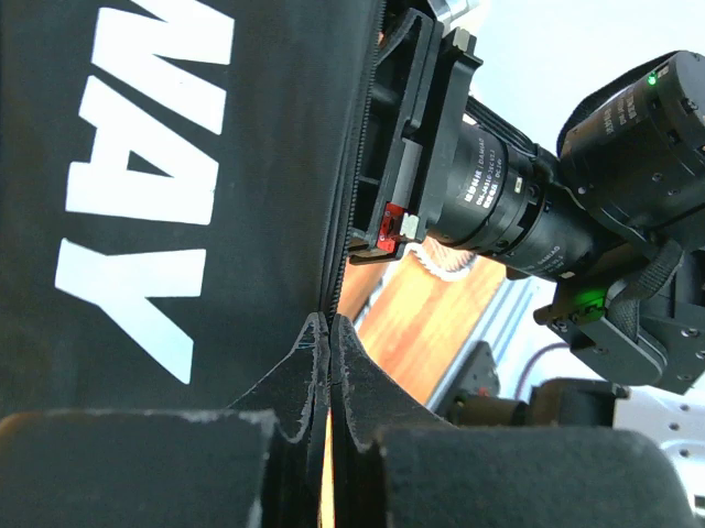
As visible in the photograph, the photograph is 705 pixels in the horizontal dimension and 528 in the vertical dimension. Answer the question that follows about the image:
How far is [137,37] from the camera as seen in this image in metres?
0.18

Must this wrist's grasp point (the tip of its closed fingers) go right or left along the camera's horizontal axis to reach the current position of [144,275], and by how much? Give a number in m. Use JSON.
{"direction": "left", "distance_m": 0.071}

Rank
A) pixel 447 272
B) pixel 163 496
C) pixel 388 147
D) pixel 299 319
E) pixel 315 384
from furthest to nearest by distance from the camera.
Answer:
pixel 447 272, pixel 388 147, pixel 299 319, pixel 315 384, pixel 163 496

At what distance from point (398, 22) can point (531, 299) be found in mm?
556

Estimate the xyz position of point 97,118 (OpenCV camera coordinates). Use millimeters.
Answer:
(-98, -56, 178)

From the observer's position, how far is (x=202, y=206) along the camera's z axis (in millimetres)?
176

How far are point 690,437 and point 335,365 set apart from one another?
13.33 inches

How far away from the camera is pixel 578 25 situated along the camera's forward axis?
0.52m

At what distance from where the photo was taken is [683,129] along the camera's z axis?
0.575ft

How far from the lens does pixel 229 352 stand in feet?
0.57

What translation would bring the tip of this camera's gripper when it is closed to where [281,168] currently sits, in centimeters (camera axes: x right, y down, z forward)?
(-1.8, -5.4, 2.3)

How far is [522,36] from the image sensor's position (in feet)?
1.81

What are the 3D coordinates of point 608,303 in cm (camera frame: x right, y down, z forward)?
(12.0, 1.8, 22.7)

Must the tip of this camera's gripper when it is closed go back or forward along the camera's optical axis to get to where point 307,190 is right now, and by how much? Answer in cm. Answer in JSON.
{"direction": "forward", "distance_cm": 2.0}

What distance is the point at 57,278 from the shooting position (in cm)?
17.5

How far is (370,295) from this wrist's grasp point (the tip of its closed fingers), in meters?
0.23

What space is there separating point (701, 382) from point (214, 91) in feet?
0.88

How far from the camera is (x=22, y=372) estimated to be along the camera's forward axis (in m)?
0.17

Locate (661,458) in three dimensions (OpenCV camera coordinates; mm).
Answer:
(21, 14, 34)

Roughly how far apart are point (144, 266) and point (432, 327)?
0.32 m

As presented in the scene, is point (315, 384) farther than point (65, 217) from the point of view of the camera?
No

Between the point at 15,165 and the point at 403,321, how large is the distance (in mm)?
309

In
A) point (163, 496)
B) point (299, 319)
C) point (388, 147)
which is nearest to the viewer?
point (163, 496)

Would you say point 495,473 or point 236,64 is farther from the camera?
point 236,64

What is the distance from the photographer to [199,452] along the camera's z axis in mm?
31

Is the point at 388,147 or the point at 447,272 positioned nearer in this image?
the point at 388,147

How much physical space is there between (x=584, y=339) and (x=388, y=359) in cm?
17.8
